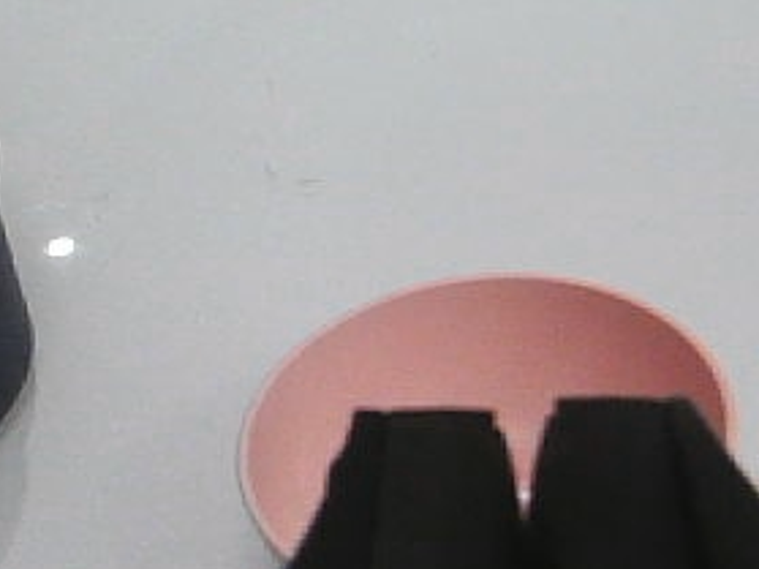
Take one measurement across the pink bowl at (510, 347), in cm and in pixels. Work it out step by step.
True size ~ 13.7 cm
Edge pixels: (239, 446), (695, 341)
Size in pixels = sqrt((695 - 239)**2 + (446 - 341)**2) = 468 px
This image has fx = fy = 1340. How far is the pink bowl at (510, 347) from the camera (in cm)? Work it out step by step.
Depth = focal length * true size / size in pixels = 1340 * 13.7 / 468 = 39.2 cm
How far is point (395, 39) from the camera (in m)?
0.735
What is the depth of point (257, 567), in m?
0.408
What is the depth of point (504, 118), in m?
0.645
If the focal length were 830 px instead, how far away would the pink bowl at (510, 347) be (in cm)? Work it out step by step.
Depth = focal length * true size / size in pixels = 830 * 13.7 / 468 = 24.3 cm
